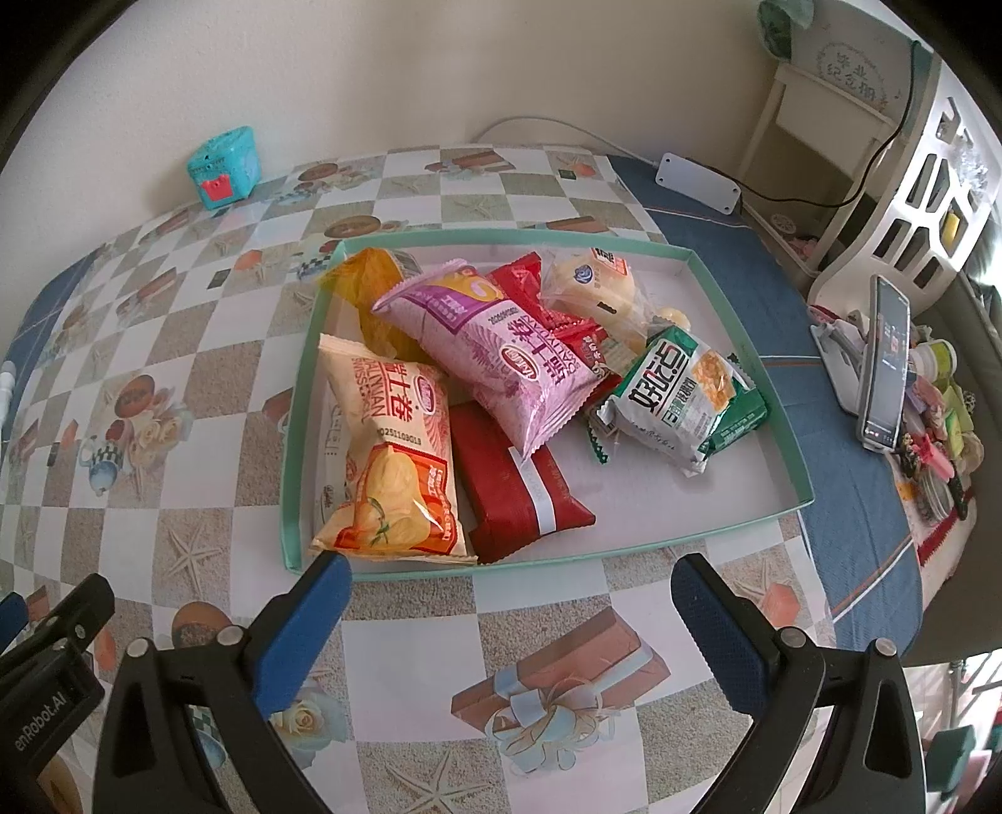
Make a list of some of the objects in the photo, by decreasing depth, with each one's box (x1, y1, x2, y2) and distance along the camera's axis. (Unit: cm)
- white power strip: [656, 153, 740, 214], 38.8 cm
- yellow snack package: [319, 247, 431, 364], 20.4 cm
- yellow snack package: [540, 248, 654, 354], 20.1 cm
- shallow green-rimmed tray: [280, 228, 814, 580], 20.0 cm
- green white snack package: [593, 325, 767, 475], 17.2 cm
- bright red snack package: [450, 401, 595, 564], 16.6 cm
- pink snack package: [372, 260, 599, 459], 15.3 cm
- yellow snack package: [312, 335, 476, 563], 13.0 cm

